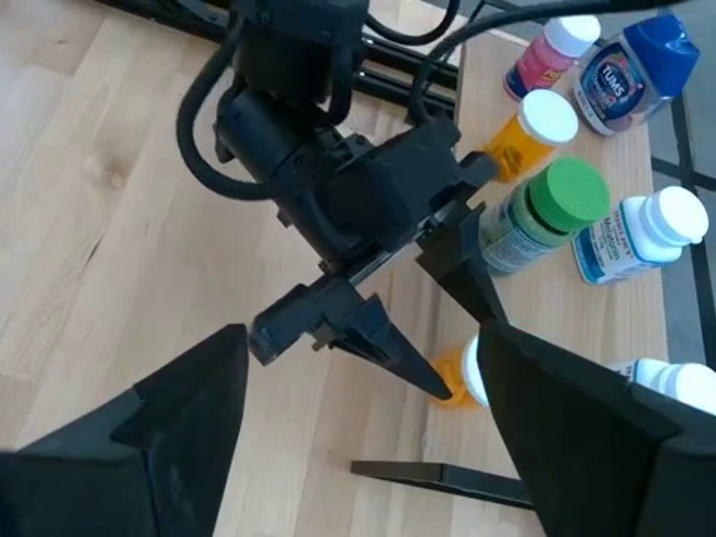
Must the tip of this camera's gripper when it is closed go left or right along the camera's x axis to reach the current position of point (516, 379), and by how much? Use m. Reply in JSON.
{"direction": "right", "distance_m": 0.028}

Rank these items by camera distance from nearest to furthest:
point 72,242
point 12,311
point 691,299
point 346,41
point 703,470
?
point 703,470 < point 346,41 < point 12,311 < point 72,242 < point 691,299

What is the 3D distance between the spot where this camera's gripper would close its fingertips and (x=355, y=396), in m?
0.358

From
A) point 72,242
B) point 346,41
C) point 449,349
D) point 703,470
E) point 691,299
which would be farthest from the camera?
point 691,299

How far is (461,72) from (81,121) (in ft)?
1.234

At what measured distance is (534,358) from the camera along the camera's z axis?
86mm

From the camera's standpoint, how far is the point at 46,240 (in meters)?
0.415

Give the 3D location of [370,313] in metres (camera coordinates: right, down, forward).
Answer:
(0.006, 0.024, 0.255)

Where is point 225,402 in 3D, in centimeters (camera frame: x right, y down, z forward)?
(-2.4, 2.4, 8.6)

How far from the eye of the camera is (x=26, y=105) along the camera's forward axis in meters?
0.453

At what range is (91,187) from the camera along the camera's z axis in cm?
44.6

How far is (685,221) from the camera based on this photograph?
33.3 cm

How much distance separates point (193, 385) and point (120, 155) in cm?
46.6

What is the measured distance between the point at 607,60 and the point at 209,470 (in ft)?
1.521

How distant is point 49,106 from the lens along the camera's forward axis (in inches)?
18.12

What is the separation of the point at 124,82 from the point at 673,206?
1.680ft

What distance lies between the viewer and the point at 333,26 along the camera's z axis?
0.218 m

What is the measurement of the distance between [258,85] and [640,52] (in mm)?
320

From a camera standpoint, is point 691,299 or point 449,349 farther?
point 691,299

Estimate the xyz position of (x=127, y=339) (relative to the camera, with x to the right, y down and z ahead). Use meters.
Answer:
(-0.204, 0.063, 0.409)

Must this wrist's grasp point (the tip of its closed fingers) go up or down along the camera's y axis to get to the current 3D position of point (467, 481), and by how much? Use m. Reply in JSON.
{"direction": "down", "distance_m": 0.102}

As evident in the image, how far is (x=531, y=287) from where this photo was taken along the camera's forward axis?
1.241 ft

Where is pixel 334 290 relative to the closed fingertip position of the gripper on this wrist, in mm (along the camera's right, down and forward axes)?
(-13, -7, 138)

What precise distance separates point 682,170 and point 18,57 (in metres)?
1.960

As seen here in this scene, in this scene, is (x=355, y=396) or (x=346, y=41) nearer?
(x=346, y=41)

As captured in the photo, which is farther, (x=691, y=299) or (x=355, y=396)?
(x=691, y=299)

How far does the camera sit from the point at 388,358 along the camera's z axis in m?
0.265
